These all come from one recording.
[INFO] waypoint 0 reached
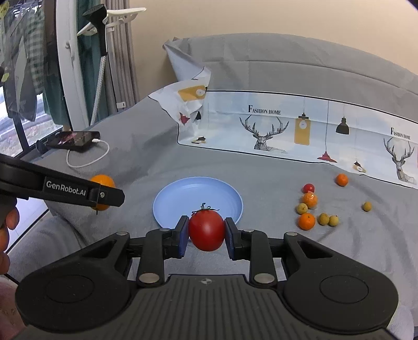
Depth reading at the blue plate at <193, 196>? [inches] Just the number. 18.7
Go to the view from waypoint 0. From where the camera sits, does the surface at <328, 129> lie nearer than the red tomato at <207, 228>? nope
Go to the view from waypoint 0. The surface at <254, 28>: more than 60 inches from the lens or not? nope
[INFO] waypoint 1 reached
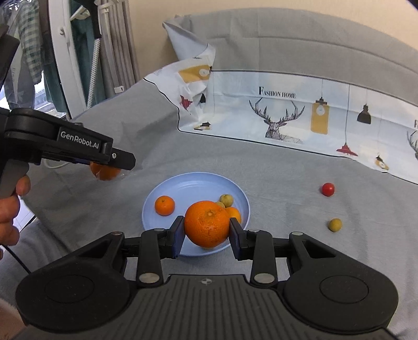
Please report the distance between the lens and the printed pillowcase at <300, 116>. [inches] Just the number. 23.0
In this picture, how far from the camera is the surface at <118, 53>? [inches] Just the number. 30.9
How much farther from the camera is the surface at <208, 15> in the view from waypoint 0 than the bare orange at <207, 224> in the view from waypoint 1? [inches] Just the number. 23.5
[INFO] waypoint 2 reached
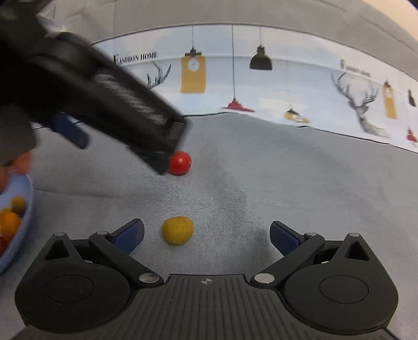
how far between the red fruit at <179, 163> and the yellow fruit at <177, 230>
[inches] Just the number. 3.7
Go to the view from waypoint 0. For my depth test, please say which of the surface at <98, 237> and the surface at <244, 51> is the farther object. surface at <244, 51>
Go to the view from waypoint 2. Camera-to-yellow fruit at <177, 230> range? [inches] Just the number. 6.1
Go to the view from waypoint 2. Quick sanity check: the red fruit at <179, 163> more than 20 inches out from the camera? nope
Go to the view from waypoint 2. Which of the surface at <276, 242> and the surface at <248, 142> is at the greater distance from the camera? surface at <248, 142>
